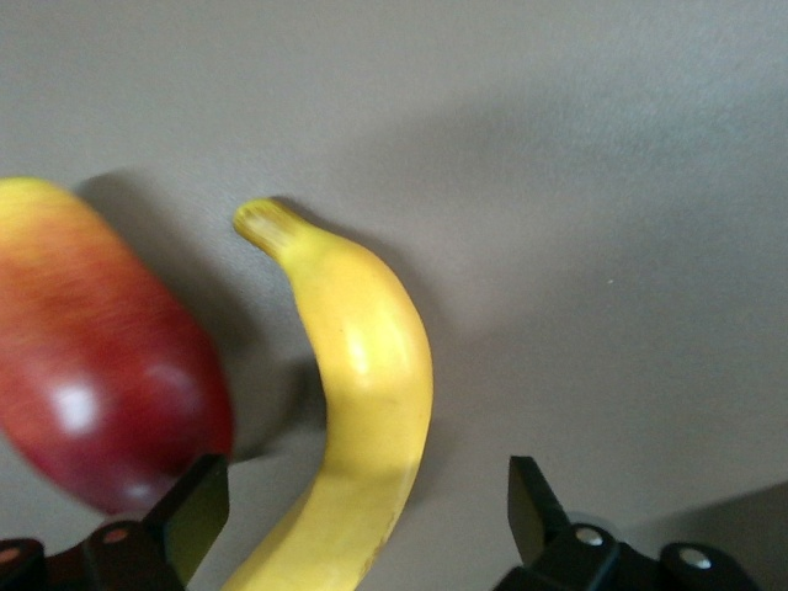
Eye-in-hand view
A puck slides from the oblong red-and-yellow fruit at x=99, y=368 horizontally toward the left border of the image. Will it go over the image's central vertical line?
no

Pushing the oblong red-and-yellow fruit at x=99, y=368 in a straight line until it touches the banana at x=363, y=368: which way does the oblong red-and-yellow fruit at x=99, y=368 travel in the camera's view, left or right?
right

